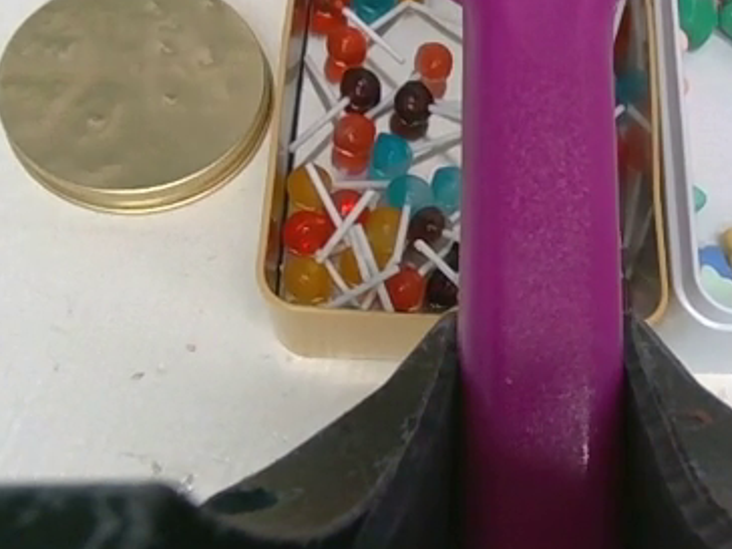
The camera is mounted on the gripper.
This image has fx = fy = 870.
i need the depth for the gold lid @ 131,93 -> 30.0 centimeters
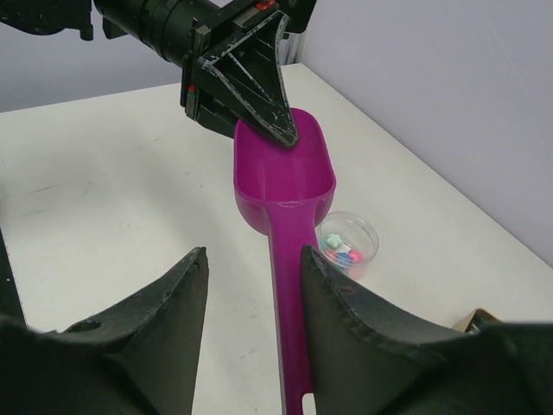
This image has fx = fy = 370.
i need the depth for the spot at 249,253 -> 51.5 centimeters
